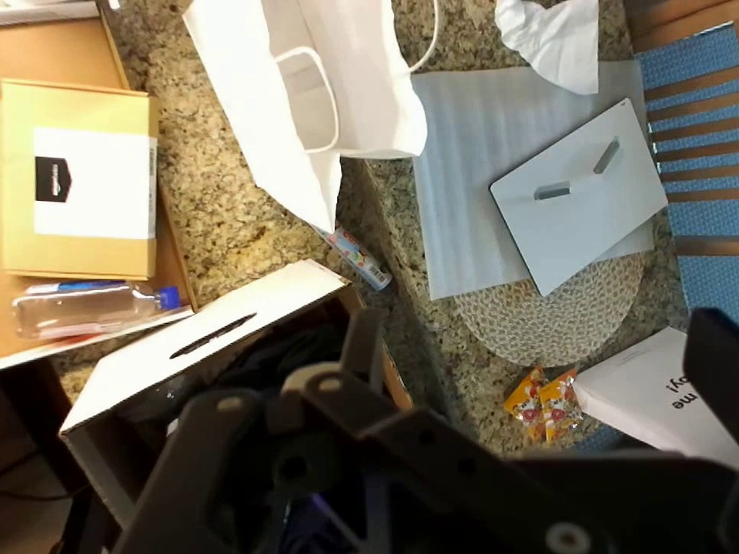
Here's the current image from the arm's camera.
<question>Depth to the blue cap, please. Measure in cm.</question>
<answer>75.1 centimetres</answer>
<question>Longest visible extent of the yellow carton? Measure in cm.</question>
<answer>23.6 centimetres</answer>
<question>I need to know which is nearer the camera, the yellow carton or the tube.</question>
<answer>The yellow carton</answer>
